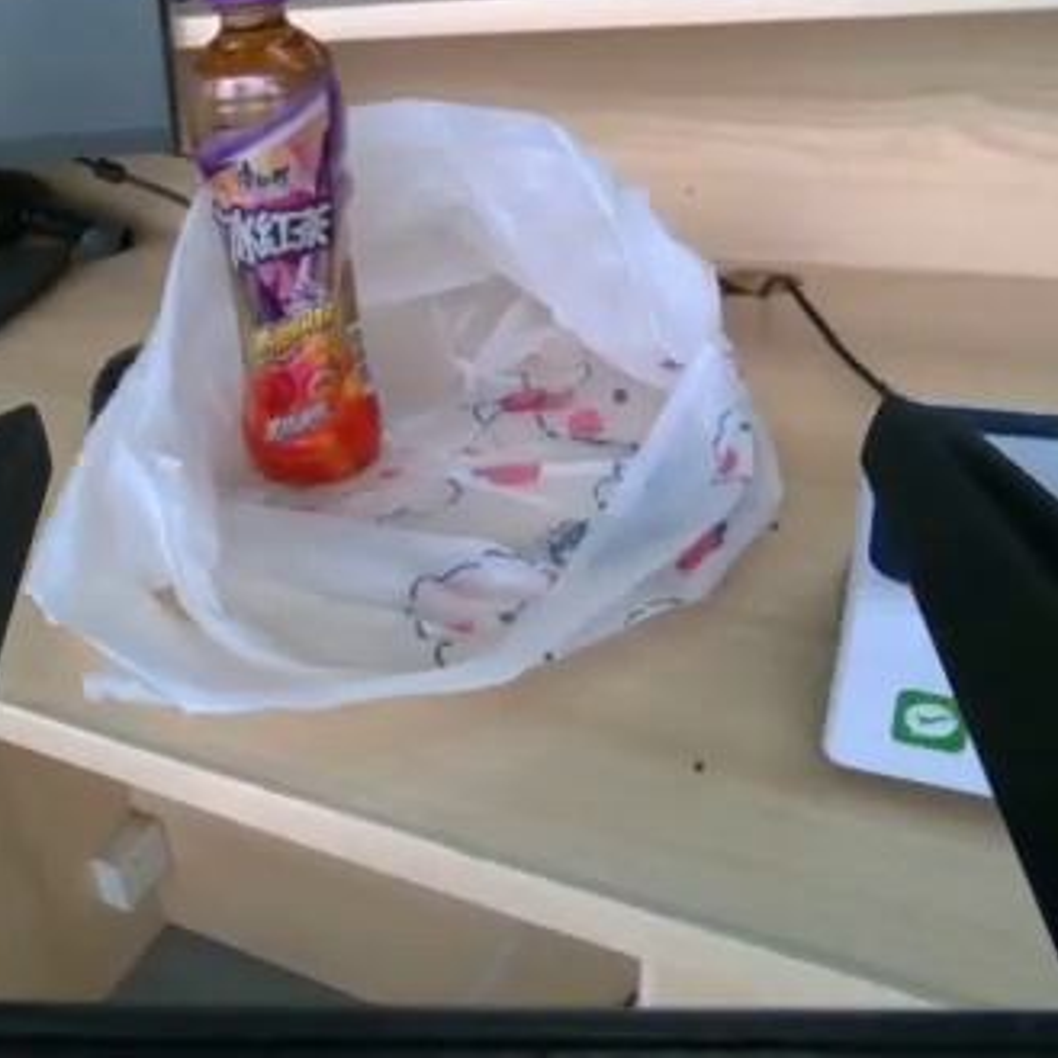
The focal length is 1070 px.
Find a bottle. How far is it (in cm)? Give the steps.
Pixel: (268, 104)
Opposite edges: (224, 226), (342, 211)
Size in the image = √((342 − 224)² + (226 − 211)²) = 119 px
True size ≈ 4.9 cm
Depth = focal length × true size ÷ size in the image = 1070 × 4.9 ÷ 119 = 44.1 cm
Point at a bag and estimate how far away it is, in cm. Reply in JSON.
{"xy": [561, 506], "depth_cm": 45.4}
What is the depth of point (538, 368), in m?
0.565
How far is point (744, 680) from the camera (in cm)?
34.7
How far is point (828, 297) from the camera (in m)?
0.629
